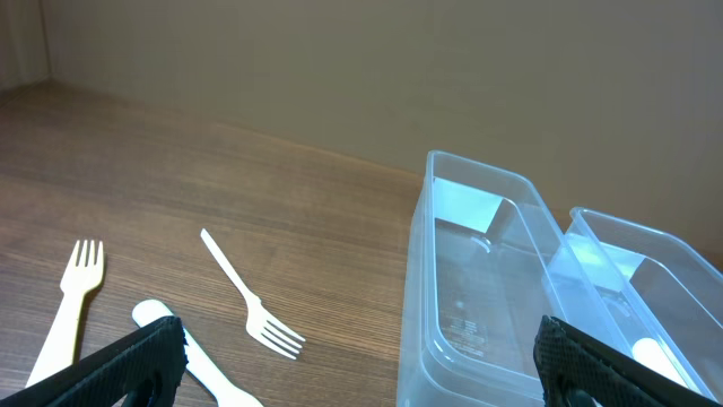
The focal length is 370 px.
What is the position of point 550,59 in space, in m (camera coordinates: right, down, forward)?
(0.273, -0.211, 0.527)

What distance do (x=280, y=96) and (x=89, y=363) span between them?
0.565 m

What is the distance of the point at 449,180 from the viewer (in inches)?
18.19

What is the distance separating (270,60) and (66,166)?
0.304 m

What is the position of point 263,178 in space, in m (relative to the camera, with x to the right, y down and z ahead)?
(-0.133, -0.036, 0.494)

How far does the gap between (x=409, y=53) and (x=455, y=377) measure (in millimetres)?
467

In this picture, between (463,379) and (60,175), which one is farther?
(60,175)

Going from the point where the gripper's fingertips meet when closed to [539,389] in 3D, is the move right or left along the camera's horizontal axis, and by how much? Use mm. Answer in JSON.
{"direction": "right", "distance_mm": 93}

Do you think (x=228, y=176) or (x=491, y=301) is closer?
(x=491, y=301)

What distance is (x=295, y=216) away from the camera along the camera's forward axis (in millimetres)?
437

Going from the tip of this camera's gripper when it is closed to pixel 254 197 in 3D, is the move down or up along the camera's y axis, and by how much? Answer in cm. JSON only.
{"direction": "up", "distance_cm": 4.3}

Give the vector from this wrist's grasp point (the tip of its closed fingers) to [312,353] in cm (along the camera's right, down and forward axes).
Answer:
(-3.8, 8.2, 19.0)

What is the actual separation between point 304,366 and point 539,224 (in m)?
0.301

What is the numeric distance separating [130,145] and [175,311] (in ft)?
0.983

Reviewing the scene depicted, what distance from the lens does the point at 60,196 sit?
1.196 ft

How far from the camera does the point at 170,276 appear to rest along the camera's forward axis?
314 millimetres

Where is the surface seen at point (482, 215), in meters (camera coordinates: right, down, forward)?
(0.157, 0.014, 0.478)

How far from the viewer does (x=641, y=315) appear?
1.311 ft

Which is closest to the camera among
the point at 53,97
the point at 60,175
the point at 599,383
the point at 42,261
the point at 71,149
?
the point at 599,383

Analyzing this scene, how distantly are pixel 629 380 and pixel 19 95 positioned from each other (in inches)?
29.00

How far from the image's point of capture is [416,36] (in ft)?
1.733

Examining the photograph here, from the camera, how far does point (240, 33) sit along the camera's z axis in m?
0.546

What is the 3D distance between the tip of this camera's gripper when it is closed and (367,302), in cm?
25.7

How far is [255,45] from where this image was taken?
1.810ft

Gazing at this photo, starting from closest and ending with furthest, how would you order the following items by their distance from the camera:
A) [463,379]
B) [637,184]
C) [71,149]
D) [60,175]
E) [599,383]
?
[599,383], [463,379], [60,175], [71,149], [637,184]

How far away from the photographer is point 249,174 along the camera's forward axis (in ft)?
1.619

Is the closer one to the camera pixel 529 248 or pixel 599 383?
pixel 599 383
